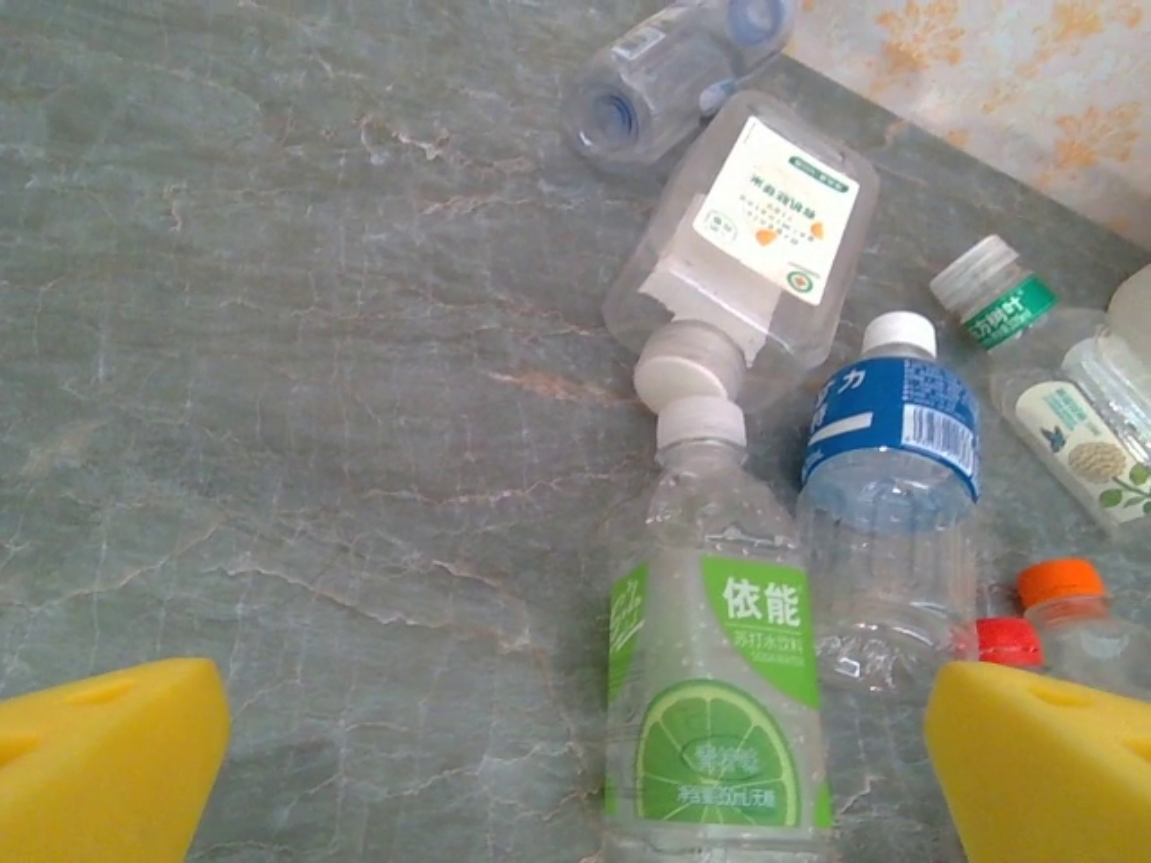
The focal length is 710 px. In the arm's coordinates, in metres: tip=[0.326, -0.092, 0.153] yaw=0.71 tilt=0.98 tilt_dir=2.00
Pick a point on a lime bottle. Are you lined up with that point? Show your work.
Lime bottle: at (716, 763)
Going straight down, the gripper lands at: (405, 751)
Offset right in the picture ≈ 0.073 m
Offset up in the picture ≈ -0.004 m
Picture right, in the arm's axes = (cos(yaw), sin(yaw)) = (cos(0.71), sin(0.71)) = (0.758, 0.652)
Picture up, in the arm's axes = (-sin(yaw), cos(yaw)) = (-0.652, 0.758)
Move = offset right · picture right + offset up · picture up = 0.073 · (0.758, 0.652) + (-0.004) · (-0.652, 0.758) = (0.058, 0.045) m
New position = tip + move = (0.326, -0.092) + (0.058, 0.045) = (0.384, -0.047) m
Distance to move = √(0.058² + 0.045²) = 0.073 m
Lined up (within 0.02 m)? 0.073 ≥ 0.02, so no
